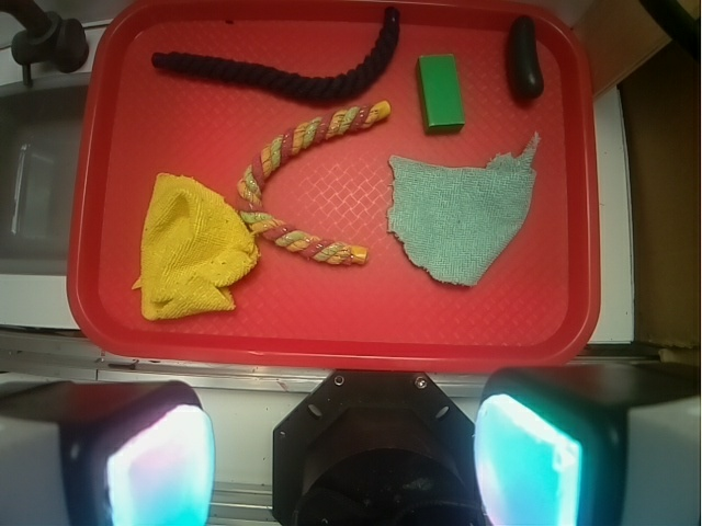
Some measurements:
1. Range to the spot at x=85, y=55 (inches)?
12.1 inches
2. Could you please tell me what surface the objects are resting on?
A red plastic tray
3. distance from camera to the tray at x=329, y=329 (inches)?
11.3 inches
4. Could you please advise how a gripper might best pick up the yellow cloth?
Pinch a raised fold and lift gently
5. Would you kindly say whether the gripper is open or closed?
It is open
